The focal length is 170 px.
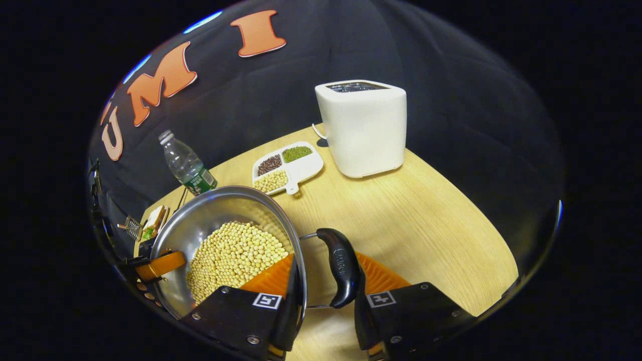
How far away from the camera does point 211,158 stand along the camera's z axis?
48.3 cm

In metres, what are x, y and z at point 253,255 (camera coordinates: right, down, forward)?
(-0.087, 0.103, 0.172)

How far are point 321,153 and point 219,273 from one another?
0.32 meters

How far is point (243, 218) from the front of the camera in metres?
0.21

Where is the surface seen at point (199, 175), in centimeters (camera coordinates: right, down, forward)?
(-21.6, -1.7, 22.4)

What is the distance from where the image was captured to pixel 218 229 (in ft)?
0.70

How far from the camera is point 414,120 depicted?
0.54 metres

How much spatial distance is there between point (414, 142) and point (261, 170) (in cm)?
63.2

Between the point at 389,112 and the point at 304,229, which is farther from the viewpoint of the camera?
the point at 304,229

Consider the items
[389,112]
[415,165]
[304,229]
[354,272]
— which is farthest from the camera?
[415,165]

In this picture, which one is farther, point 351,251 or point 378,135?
point 378,135

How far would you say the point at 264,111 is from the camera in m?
0.46

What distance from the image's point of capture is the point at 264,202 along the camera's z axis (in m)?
0.17

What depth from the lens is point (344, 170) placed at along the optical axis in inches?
9.97

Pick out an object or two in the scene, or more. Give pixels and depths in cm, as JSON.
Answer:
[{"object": "table", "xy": [426, 215], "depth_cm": 18.4}]

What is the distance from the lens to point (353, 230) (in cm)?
20.0

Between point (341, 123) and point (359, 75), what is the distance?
45.0cm

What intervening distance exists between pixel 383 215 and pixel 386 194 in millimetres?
43
